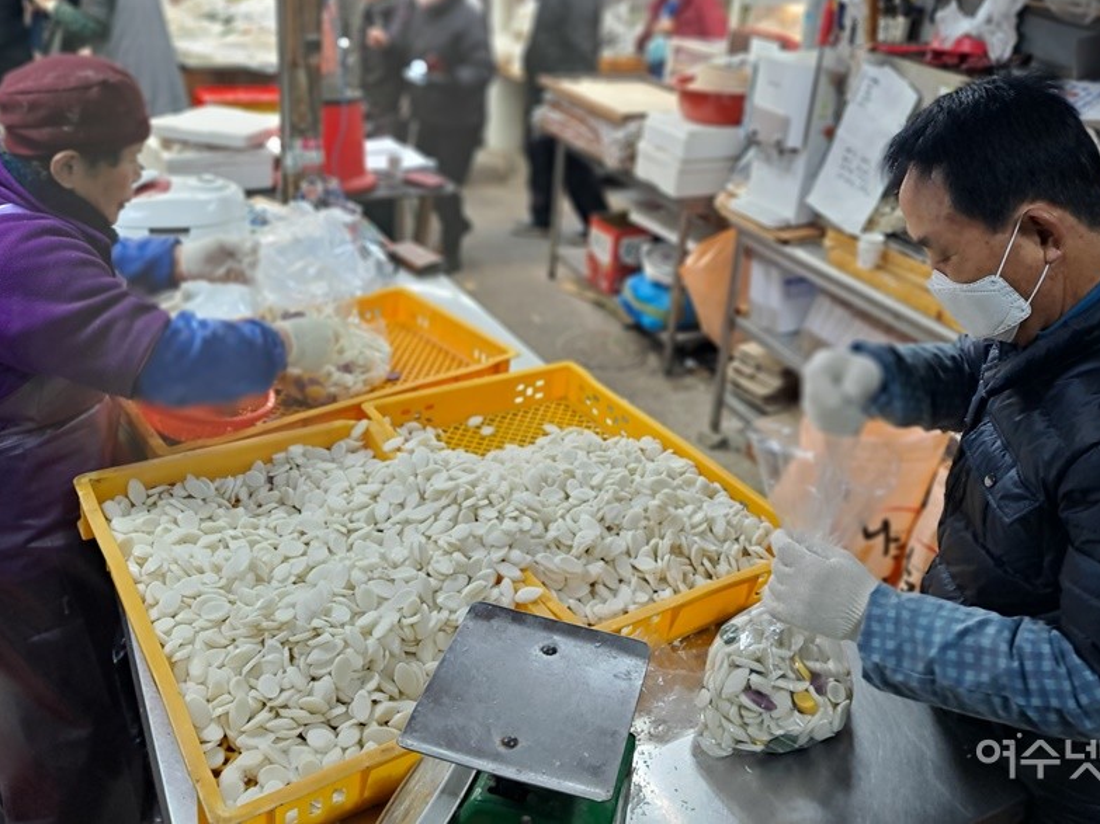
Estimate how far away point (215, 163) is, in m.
3.548
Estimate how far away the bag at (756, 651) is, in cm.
107.0
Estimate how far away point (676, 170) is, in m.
3.822
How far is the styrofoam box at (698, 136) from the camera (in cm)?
384.6
